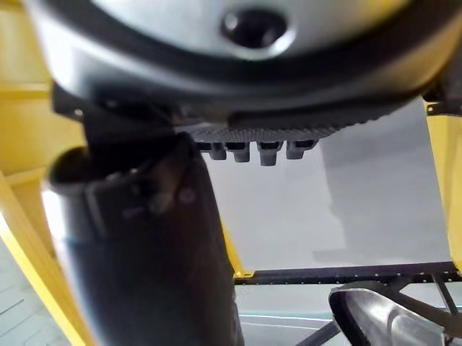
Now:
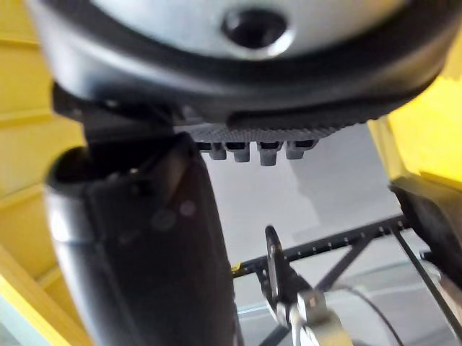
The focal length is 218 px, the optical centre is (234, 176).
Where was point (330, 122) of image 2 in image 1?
on the gripper
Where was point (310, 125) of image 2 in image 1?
on the gripper
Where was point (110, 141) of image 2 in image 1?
on the gripper
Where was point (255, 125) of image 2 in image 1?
on the gripper
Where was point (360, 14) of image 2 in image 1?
on the gripper
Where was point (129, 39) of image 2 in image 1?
on the gripper
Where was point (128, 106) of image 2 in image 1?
on the gripper
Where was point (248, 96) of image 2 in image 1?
on the gripper
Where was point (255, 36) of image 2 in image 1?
on the gripper
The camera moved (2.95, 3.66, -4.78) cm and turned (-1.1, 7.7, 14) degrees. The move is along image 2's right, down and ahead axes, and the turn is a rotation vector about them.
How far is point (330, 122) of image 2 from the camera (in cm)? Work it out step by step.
Same point in image 1: it moves with the camera, so can't triangulate
Depth by eye ≈ 6.6 cm
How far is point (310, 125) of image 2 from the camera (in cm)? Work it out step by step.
Same point in image 1: it moves with the camera, so can't triangulate
Depth by eye ≈ 6.9 cm
